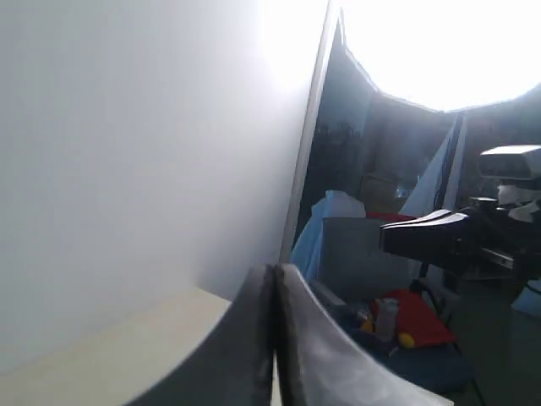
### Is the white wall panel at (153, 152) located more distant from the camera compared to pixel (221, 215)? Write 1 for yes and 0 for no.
0

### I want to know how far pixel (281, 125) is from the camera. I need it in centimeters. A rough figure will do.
140 cm

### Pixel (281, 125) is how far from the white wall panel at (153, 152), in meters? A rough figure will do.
0.58 m

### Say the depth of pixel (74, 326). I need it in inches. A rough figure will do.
34 in

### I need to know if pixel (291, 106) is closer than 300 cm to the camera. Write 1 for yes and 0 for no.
1

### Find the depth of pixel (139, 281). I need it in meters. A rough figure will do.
0.99 m

